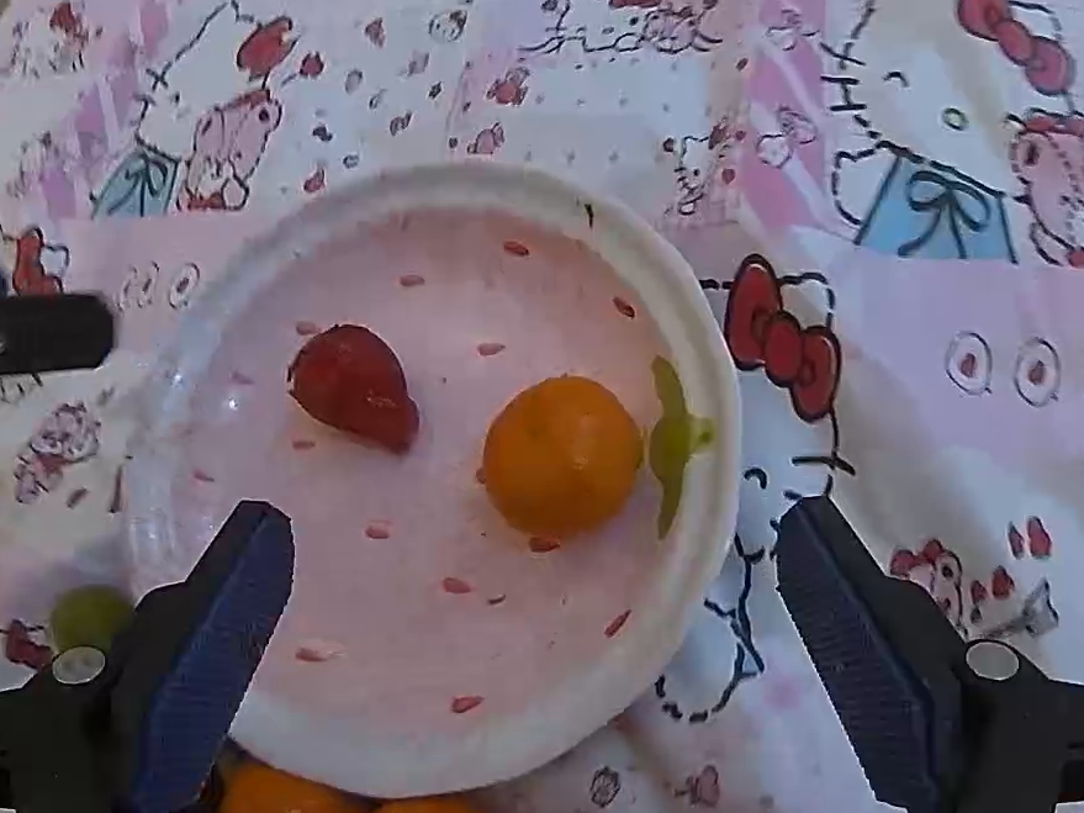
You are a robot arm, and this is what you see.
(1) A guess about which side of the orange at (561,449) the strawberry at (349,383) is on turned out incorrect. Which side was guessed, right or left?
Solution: right
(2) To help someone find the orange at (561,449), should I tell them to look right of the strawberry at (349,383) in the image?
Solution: yes
